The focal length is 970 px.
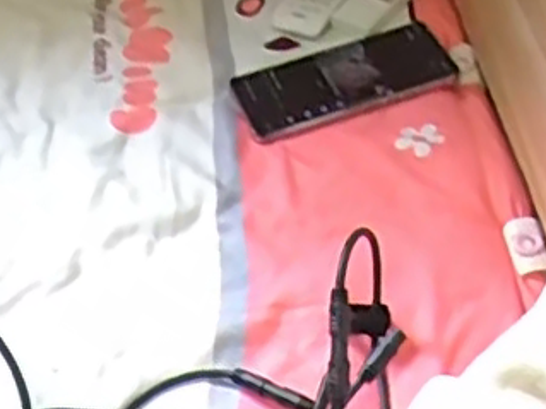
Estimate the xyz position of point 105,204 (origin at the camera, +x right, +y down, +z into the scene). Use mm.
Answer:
(-118, 0, 687)

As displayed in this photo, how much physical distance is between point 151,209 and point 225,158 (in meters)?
0.067

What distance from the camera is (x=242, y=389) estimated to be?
1.815ft

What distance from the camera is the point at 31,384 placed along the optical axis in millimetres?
581

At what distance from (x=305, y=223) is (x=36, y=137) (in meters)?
0.235

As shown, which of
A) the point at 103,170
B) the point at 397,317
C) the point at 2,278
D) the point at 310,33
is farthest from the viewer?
the point at 310,33

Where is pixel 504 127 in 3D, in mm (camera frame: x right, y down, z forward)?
(166, -56, 693)

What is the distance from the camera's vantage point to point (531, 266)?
61.0 cm

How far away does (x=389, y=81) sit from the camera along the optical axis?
73.7 cm

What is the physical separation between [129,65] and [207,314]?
0.274 m

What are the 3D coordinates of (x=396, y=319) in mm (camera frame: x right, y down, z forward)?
(74, 69, 578)

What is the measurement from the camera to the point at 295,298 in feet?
1.983

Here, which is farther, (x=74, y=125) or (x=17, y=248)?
(x=74, y=125)

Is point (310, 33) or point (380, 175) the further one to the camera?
point (310, 33)

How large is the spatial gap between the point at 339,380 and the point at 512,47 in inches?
12.91

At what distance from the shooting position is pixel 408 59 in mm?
765

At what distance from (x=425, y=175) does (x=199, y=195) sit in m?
0.158

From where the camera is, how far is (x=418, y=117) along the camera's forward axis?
2.288 ft

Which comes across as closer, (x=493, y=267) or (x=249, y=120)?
(x=493, y=267)

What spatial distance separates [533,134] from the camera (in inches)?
25.66

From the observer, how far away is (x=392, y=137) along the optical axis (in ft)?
2.268

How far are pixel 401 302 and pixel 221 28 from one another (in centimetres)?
33.4

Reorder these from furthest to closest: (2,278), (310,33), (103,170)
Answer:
1. (310,33)
2. (103,170)
3. (2,278)
